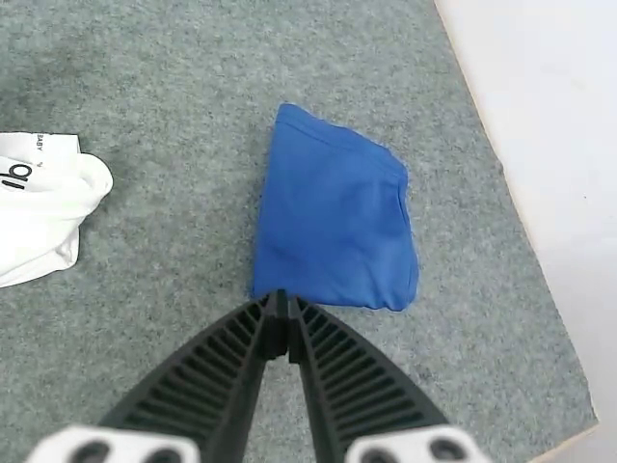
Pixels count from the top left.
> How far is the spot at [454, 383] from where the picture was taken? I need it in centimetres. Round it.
40 cm
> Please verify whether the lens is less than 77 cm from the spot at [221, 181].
yes
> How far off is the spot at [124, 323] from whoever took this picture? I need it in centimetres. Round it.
31 cm
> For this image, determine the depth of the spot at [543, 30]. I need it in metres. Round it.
0.46 m
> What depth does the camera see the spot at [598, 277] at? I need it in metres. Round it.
0.44 m
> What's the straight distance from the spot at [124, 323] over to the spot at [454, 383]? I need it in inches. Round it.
11 in
